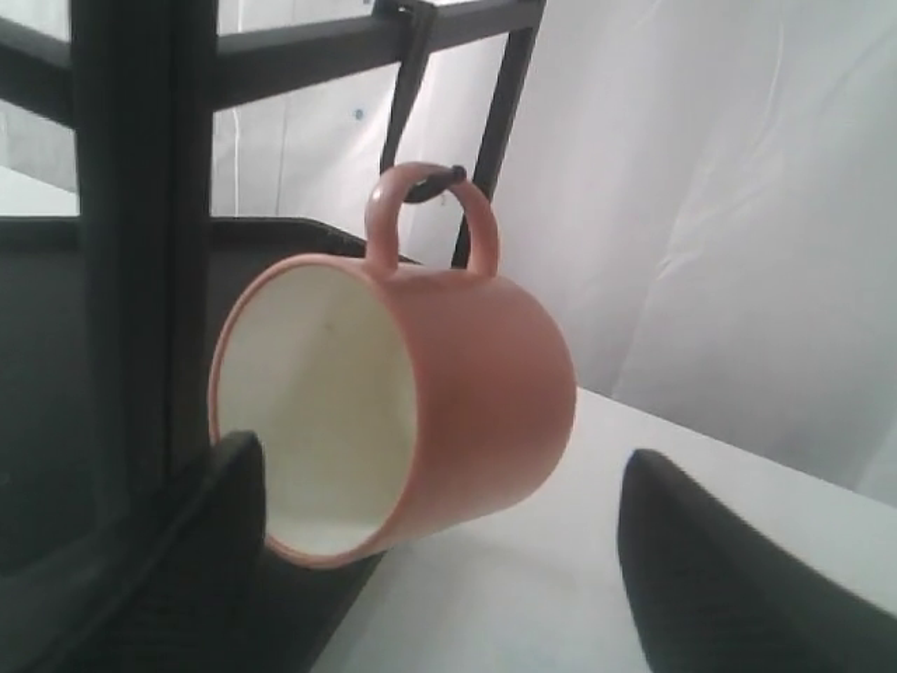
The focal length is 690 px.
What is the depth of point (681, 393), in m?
0.693
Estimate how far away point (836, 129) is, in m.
0.538
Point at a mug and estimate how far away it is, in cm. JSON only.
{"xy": [435, 433], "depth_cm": 17.5}
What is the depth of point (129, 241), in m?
0.117
